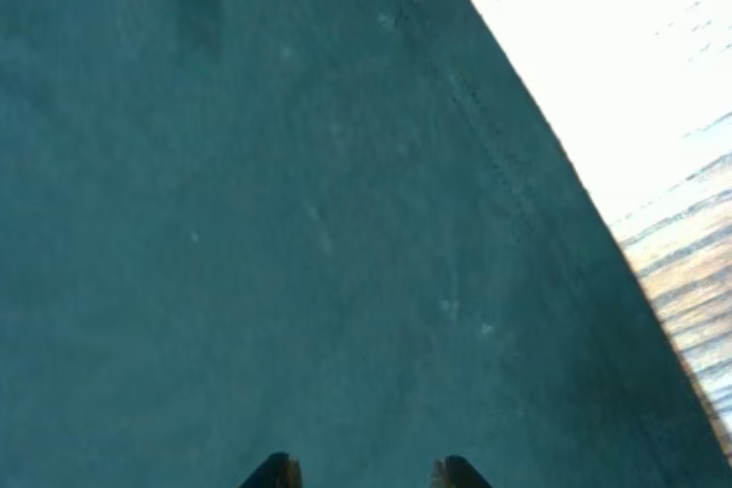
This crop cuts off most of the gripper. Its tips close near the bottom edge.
**Question:** Which way is the dark fabric at (x=225, y=234) from the gripper, left or right?
**Answer:** left

**Question:** How far should I advance the hand so its fingertips are level with the dark fabric at (x=225, y=234) in centimeters?
**Answer:** 14.1

